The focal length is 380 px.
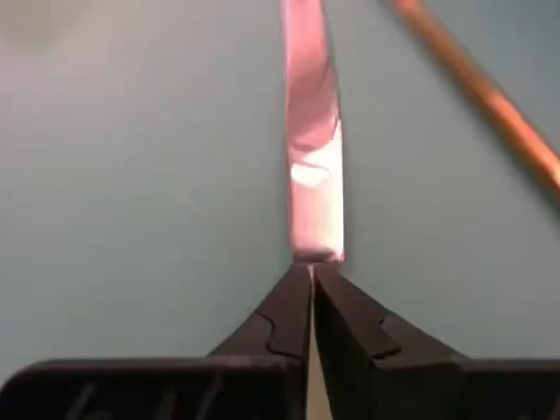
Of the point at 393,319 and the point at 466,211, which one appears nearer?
the point at 393,319

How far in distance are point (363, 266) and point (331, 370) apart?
0.04m

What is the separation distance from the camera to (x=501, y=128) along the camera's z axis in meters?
0.12

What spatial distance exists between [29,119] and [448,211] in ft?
0.48

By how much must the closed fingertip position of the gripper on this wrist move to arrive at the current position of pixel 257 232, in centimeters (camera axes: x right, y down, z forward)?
(-1.6, -1.3, 1.2)

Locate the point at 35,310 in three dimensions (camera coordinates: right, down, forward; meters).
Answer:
(-0.081, 0.033, 0.123)

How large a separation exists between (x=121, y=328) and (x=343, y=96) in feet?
0.35

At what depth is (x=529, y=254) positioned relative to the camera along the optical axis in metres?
0.12

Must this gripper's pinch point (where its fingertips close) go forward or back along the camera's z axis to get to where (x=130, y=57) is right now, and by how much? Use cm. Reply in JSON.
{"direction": "forward", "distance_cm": 2.3}

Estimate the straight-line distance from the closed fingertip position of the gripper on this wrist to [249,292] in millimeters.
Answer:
22

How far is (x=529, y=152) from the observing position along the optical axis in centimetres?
11.7

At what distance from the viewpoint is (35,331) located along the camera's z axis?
4.80 inches

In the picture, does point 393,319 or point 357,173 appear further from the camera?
point 357,173

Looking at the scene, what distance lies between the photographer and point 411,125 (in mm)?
124

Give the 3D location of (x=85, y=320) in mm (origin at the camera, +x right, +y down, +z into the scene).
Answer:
(-63, 36, 121)

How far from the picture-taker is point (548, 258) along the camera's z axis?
11.4 centimetres

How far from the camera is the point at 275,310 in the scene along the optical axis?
0.07 m

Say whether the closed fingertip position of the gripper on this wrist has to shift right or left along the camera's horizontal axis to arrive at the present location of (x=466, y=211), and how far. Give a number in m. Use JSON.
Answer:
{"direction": "right", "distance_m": 0.049}

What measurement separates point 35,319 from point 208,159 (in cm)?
7.8

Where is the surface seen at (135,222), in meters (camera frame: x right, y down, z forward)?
(-0.048, 0.004, 0.125)

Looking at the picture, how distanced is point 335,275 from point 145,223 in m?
0.07

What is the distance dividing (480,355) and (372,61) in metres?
0.10

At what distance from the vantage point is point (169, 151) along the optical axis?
0.13m

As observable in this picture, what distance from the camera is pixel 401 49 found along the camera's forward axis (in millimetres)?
127

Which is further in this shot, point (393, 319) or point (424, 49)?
point (424, 49)
